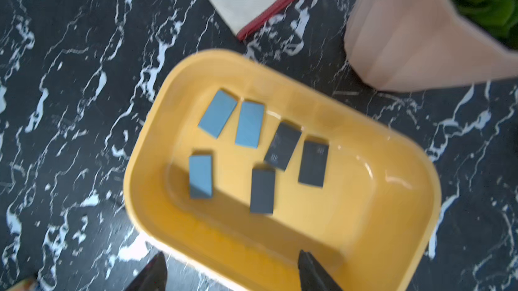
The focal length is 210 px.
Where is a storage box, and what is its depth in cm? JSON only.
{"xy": [364, 214], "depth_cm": 22.4}
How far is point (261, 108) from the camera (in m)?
0.222
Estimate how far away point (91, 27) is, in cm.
24.3
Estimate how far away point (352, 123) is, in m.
0.173
